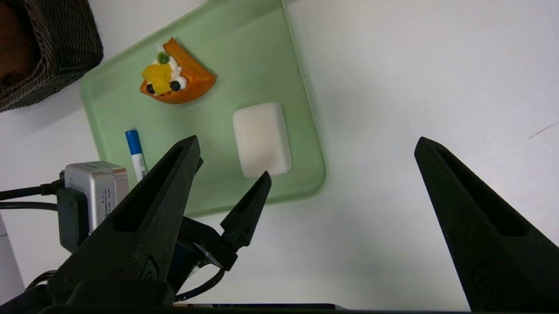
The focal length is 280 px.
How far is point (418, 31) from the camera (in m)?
0.282
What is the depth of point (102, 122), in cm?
47.8
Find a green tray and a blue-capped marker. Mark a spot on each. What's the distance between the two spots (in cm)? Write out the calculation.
Green tray: pixel (233, 33), depth: about 35.9 cm
Blue-capped marker: pixel (132, 140), depth: about 43.8 cm
Gap across the image: about 21.5 cm
Depth gap = 43.8 - 35.9 = 7.9 cm
Distance = sqrt(gap across the image^2 + depth gap^2) = sqrt(21.5^2 + 7.9^2) = 22.9 cm
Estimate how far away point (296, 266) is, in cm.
37.2
